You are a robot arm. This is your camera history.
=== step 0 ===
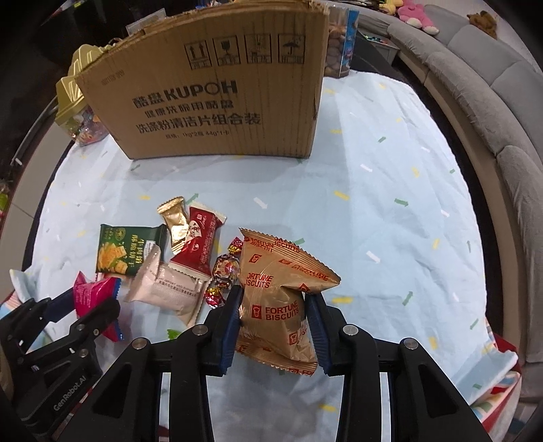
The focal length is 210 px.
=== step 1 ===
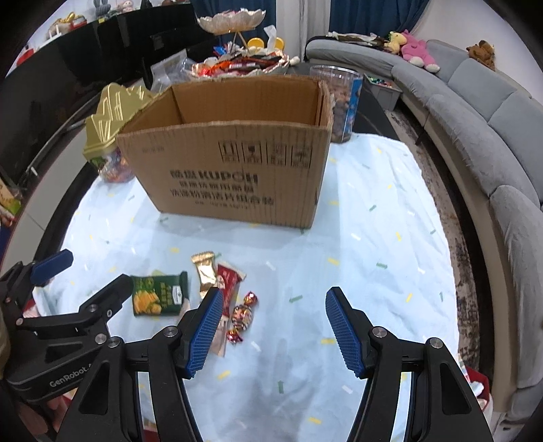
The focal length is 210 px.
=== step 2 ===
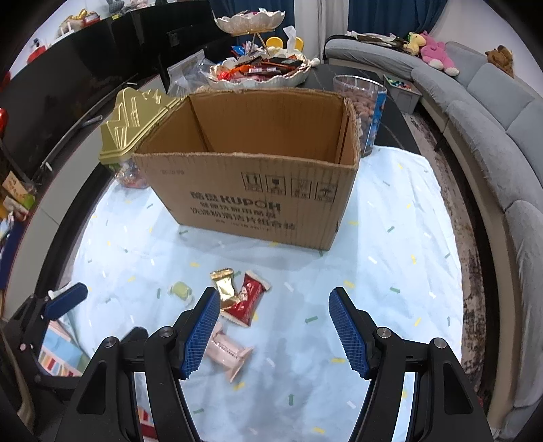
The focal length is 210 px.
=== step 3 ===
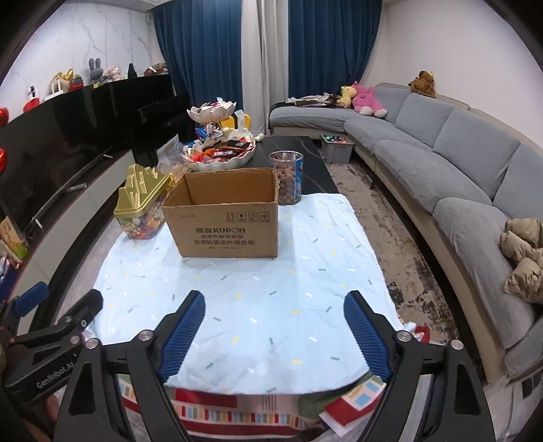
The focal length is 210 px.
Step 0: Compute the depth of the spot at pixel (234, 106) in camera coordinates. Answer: 15 cm.
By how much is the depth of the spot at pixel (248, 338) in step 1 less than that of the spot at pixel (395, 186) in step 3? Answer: 89 cm.
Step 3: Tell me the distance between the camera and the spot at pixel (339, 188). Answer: 148 cm.
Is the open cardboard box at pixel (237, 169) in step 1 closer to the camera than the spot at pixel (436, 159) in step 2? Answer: Yes.
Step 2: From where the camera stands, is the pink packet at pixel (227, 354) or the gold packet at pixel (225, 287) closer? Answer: The pink packet.
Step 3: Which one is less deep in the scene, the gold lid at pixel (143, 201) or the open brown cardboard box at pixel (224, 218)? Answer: The open brown cardboard box.
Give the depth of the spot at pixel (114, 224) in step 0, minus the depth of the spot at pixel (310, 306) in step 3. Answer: -18 cm.
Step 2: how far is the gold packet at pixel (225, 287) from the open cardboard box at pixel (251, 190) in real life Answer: 13 cm.
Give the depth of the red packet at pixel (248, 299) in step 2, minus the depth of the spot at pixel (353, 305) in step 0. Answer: 8 cm.
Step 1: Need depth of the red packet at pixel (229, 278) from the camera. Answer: 22 cm.
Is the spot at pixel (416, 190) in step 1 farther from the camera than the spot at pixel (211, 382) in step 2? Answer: Yes.
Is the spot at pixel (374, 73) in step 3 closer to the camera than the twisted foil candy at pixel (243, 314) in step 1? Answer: No.
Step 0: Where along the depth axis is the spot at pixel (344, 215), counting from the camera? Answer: 18 cm.
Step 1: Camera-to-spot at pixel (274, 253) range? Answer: 26 cm.
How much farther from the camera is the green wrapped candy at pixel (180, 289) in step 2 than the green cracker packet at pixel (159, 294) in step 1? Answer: 4 cm.
